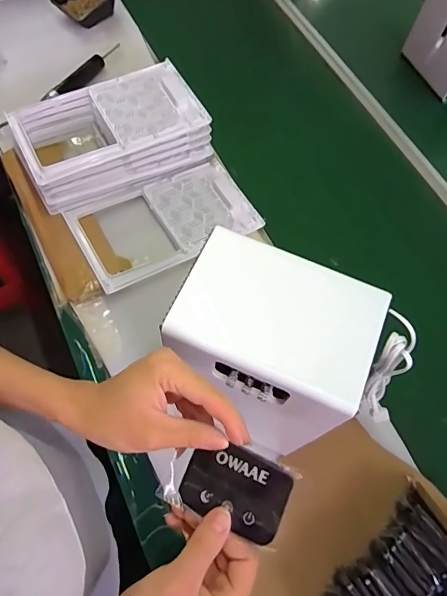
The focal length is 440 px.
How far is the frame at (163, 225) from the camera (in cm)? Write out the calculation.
Opposite edges: (84, 257), (240, 190)
Actual size ≈ 33.7 cm
Size in the image = √((240 − 84)² + (257 − 190)²) = 170 px
Distance = focal length × actual size ÷ size in the image = 440 × 33.7 ÷ 170 = 87.2 cm
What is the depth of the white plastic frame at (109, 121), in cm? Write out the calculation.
Opposite edges: (20, 154), (195, 95)
Actual size ≈ 36.0 cm
Size in the image = √((195 − 20)² + (154 − 95)²) = 185 px
Distance = focal length × actual size ÷ size in the image = 440 × 36.0 ÷ 185 = 85.6 cm
